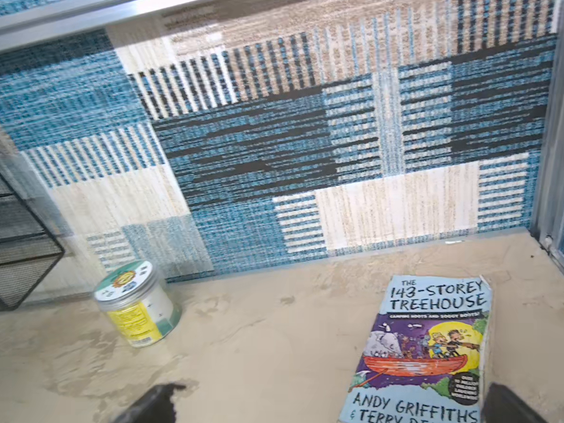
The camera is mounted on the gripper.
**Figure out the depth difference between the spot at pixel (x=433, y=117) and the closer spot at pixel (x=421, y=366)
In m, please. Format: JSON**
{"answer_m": 0.132}

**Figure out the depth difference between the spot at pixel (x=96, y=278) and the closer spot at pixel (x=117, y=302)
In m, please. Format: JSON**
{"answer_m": 0.206}

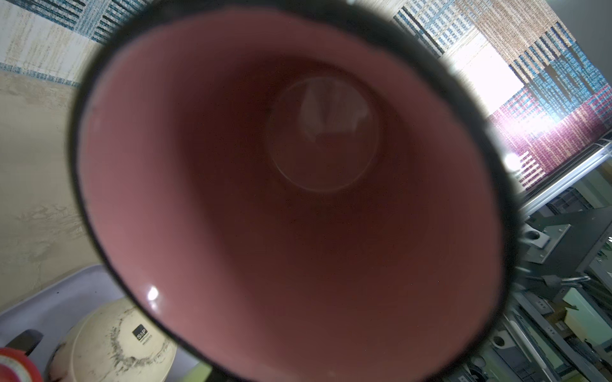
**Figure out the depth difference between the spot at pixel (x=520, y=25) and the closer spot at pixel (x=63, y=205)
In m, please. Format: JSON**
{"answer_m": 0.217}

